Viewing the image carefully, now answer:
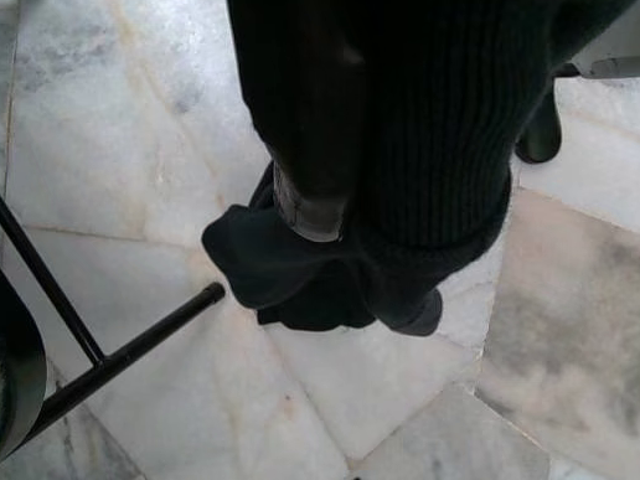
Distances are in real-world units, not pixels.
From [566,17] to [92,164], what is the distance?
0.621m

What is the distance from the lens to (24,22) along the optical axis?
0.598m

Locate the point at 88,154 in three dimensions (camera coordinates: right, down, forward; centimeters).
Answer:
(-27.3, -10.0, 60.9)

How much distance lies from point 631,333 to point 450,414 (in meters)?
0.273

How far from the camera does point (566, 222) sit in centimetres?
63.3

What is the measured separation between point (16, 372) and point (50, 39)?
479 millimetres

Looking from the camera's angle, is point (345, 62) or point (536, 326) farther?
point (536, 326)

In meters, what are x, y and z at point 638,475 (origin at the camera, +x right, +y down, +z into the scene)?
(0.459, 0.339, 0.675)

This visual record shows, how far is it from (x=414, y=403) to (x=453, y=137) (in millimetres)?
628

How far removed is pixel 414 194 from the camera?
0.222 feet

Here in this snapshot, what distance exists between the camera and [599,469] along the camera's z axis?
2.197 feet

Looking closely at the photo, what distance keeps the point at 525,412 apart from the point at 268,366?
35.4cm

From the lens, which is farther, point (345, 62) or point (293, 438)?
point (293, 438)

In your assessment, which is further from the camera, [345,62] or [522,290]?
[522,290]

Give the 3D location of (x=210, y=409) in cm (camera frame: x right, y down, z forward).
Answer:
(-13.9, 21.7, 63.1)

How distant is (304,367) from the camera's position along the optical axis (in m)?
0.633

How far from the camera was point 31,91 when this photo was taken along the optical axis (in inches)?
23.77

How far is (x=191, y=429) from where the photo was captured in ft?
2.074

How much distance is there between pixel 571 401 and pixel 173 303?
54.7 cm

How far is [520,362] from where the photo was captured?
2.126 feet

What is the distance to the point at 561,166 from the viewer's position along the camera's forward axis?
625mm
